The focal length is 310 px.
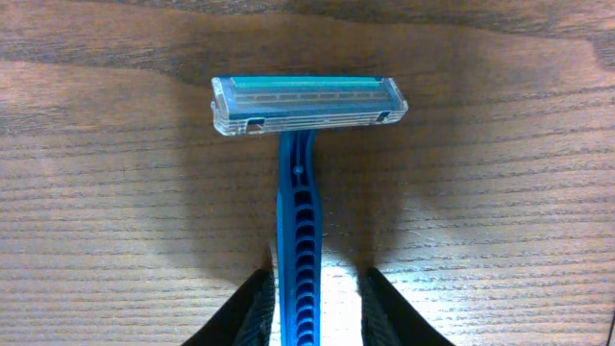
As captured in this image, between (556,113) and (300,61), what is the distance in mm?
68

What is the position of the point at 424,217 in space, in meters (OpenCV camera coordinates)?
(0.033, 0.013, 0.090)

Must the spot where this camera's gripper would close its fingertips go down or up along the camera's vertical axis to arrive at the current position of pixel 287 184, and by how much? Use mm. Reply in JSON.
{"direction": "up", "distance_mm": 31}

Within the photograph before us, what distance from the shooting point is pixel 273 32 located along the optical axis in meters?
0.076

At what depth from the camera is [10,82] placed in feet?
0.267

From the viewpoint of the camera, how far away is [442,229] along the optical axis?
0.091 m

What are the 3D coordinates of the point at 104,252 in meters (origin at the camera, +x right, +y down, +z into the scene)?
(-0.064, 0.024, 0.096)

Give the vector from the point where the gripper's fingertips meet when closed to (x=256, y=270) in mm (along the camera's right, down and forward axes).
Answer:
(-16, -4, 1)

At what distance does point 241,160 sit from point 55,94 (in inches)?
2.05

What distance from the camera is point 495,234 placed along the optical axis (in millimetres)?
91

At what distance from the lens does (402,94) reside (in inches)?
3.15

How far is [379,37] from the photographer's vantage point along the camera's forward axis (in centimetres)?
7.6

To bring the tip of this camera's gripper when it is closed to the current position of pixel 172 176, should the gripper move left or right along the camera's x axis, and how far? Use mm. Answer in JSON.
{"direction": "left", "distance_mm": 38}

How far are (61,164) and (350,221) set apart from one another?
0.084m

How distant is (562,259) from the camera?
9.3 centimetres

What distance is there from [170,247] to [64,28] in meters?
0.064

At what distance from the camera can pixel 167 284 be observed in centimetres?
9.9

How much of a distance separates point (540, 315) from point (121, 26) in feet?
0.484

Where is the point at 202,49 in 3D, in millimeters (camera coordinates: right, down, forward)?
(-27, -31, 78)

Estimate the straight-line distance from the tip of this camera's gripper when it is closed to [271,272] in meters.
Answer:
0.011

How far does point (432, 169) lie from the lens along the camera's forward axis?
86 millimetres

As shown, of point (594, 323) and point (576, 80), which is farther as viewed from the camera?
point (594, 323)
